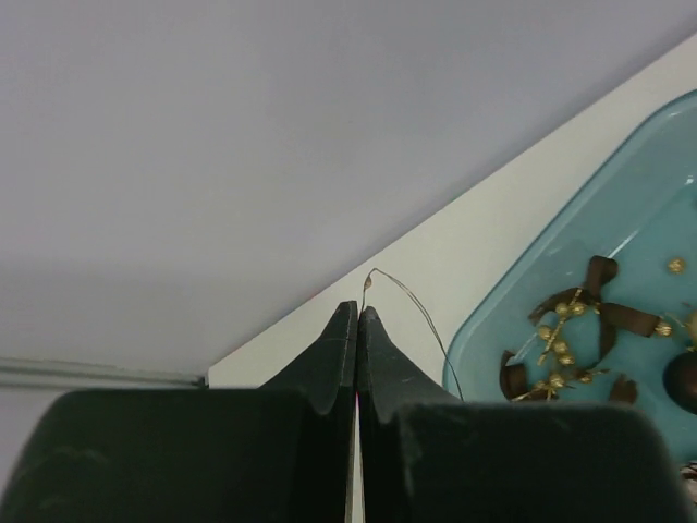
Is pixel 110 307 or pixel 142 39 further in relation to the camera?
pixel 110 307

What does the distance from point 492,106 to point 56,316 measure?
564 millimetres

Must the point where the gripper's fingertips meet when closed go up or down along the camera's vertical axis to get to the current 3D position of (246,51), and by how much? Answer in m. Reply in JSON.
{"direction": "up", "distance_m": 0.180}

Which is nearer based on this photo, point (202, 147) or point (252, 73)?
point (252, 73)

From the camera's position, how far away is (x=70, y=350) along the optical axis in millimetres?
587

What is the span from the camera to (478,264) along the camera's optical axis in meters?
0.49

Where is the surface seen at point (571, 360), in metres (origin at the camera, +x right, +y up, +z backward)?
(0.199, -0.090, -0.387)

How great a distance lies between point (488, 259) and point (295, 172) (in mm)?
234

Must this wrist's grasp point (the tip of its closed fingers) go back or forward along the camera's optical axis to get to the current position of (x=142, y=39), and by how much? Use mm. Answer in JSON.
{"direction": "forward", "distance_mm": 146}

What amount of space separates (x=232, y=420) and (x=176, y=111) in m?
0.37

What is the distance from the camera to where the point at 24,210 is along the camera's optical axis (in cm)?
38.3

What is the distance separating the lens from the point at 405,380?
0.272 ft

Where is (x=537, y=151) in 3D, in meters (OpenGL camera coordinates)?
(0.209, 0.126, -0.482)

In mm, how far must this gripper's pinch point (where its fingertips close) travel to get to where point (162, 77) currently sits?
276

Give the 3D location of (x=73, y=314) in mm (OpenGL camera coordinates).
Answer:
(-350, -65, -525)

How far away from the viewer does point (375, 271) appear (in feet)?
1.89

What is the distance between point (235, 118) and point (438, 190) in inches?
10.29

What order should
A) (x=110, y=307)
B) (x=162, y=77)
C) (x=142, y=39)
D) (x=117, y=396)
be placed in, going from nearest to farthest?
(x=117, y=396)
(x=142, y=39)
(x=162, y=77)
(x=110, y=307)

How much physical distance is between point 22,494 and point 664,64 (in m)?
0.56

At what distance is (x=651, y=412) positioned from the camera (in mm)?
349

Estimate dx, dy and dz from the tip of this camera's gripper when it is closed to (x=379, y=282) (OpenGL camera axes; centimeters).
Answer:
(3.3, -0.8, -41.8)

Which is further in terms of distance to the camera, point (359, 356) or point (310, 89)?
point (310, 89)

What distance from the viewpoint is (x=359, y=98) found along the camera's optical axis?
38.4cm

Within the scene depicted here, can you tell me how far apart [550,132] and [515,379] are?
0.925ft

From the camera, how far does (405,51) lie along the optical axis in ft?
1.18

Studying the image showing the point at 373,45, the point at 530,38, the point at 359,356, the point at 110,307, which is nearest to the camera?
the point at 359,356

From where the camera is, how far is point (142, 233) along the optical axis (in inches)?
17.58
